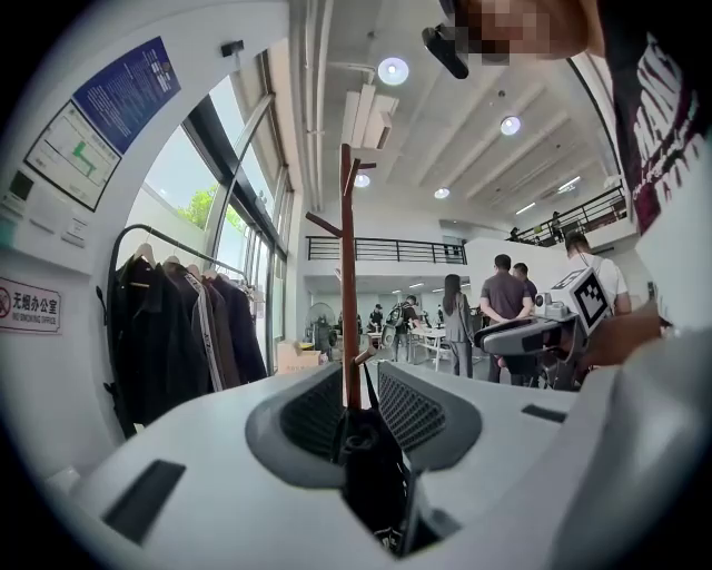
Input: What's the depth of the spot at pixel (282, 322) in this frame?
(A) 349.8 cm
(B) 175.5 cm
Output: A
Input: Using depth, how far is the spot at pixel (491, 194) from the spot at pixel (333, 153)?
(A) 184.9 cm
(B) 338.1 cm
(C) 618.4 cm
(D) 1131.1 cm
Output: C
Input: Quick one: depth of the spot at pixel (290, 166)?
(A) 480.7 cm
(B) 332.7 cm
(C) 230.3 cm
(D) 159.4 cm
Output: B
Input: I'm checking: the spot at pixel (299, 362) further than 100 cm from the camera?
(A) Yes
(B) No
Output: A
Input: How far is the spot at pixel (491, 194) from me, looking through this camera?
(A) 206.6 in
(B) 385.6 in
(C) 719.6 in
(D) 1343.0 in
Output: A
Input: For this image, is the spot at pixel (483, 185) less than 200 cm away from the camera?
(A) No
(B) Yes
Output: A
